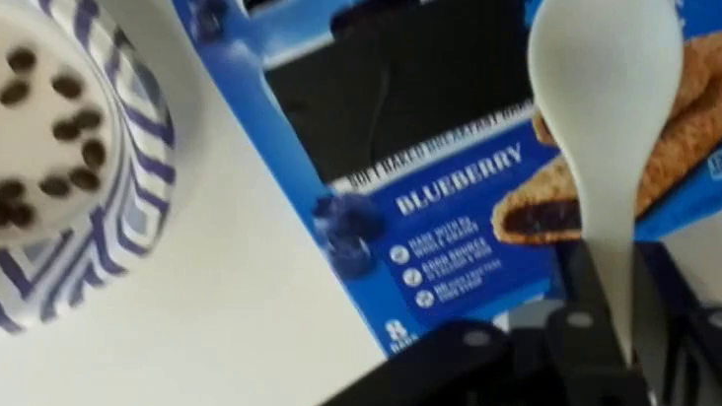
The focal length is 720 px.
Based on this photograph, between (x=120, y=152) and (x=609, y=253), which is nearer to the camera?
(x=609, y=253)

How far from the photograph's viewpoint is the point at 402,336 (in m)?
0.292

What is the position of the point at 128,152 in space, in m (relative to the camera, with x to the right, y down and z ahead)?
(-0.081, -0.018, 0.275)

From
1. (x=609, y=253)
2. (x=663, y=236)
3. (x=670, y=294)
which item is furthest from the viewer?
(x=663, y=236)

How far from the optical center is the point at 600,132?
0.167 metres

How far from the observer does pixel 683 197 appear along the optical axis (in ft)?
0.866

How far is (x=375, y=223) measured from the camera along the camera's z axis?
0.269m

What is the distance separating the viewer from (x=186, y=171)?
0.306m

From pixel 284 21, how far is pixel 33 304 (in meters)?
0.149

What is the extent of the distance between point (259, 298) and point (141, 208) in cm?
7.4

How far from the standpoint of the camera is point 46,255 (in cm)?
29.9

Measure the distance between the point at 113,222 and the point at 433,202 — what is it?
118mm

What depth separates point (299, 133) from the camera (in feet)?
0.835

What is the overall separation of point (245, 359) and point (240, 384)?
14 millimetres

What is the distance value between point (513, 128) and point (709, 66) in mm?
74

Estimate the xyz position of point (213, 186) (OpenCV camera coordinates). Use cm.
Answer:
(-5.9, -0.7, 30.8)

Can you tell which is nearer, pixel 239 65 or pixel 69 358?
pixel 239 65

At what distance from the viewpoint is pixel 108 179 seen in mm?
293

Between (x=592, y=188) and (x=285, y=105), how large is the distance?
4.74 inches

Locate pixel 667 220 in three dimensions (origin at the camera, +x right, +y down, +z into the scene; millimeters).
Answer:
(119, 7, 268)

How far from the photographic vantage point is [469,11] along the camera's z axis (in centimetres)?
23.6

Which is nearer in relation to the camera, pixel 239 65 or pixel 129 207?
pixel 239 65

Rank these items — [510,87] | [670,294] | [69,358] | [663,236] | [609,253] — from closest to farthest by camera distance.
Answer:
1. [670,294]
2. [609,253]
3. [510,87]
4. [663,236]
5. [69,358]
